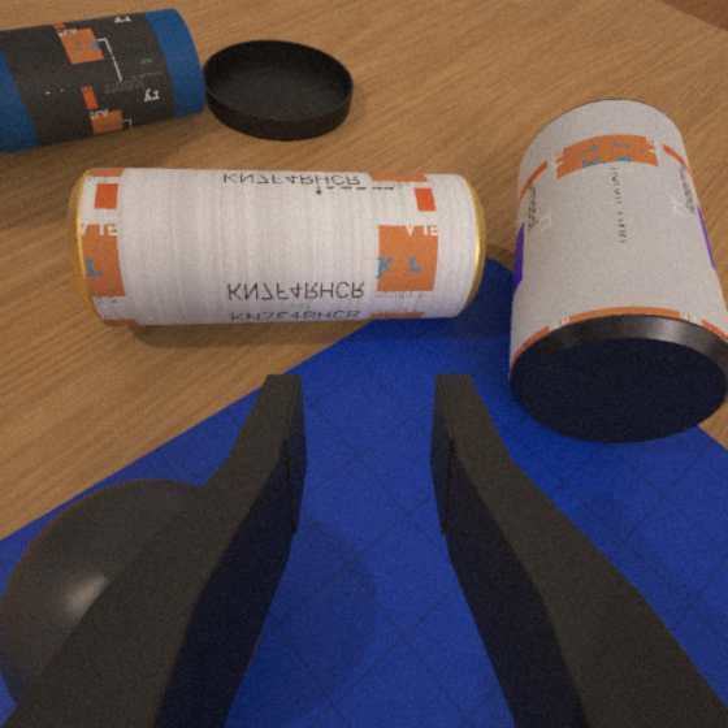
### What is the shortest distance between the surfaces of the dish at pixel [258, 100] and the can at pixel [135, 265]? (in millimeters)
80

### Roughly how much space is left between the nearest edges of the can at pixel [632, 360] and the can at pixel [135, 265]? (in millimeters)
13

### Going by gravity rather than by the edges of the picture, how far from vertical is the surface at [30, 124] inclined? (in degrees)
4

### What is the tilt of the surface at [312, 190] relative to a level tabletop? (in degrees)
1

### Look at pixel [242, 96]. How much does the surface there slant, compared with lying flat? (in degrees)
0

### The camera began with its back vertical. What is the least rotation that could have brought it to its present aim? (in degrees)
55

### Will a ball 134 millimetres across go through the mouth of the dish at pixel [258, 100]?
No.

